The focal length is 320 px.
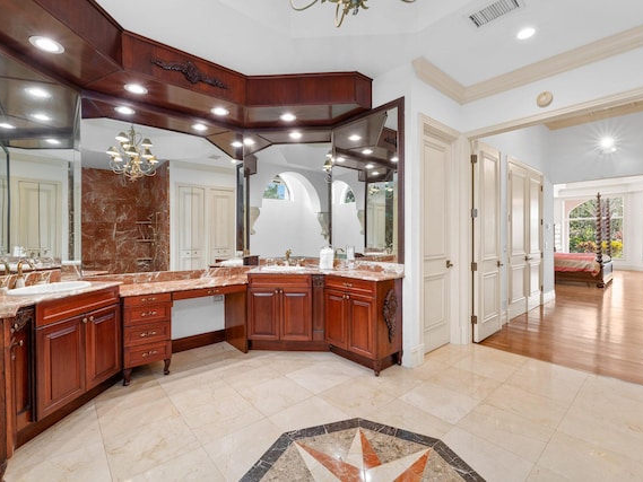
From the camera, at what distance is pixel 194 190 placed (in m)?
3.40

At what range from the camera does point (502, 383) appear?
9.10 feet

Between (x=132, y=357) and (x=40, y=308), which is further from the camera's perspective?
(x=132, y=357)

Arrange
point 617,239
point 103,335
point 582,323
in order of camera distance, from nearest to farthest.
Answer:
point 103,335
point 582,323
point 617,239

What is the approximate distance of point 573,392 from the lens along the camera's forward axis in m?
2.61

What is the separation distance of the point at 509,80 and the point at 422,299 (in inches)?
92.9

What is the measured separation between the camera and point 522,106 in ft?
10.6

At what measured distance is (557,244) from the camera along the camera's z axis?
37.0 feet

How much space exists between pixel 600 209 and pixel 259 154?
10786 mm

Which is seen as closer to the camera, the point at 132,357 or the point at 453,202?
the point at 132,357

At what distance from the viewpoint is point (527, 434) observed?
207cm

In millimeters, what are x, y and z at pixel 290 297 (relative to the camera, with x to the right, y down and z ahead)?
(-323, 589, 3333)

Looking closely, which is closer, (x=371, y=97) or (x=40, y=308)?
(x=40, y=308)

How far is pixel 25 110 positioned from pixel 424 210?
3.43 metres

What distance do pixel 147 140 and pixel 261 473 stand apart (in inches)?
119

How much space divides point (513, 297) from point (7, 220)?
576 cm

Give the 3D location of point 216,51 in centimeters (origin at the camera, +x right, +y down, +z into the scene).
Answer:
(-90, -162, 272)

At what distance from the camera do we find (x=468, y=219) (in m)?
3.68

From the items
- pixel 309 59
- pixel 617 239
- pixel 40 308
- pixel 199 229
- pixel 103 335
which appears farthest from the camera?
pixel 617 239

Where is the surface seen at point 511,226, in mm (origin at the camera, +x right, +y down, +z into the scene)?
(2741, -213, 4705)

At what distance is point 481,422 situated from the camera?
2.19 metres

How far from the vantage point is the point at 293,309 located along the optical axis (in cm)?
334

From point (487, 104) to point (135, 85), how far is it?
11.3ft
